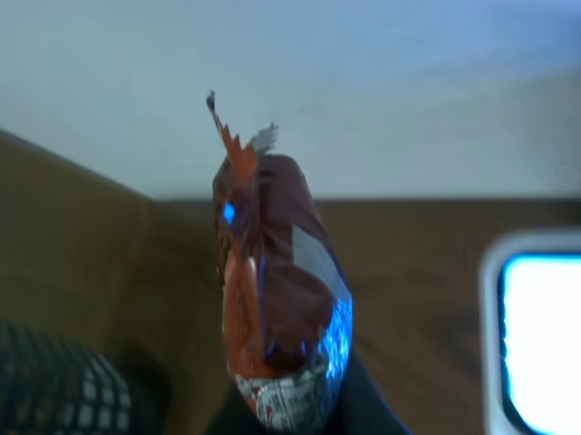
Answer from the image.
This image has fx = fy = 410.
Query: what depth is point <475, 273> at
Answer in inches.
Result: 11.5 inches
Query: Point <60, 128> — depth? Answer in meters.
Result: 0.598 meters
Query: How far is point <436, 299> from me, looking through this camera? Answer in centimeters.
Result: 30.6 centimeters
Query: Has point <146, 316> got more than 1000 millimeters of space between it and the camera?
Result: No
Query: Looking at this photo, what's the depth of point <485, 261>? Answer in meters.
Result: 0.290 meters
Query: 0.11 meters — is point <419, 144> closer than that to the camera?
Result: No
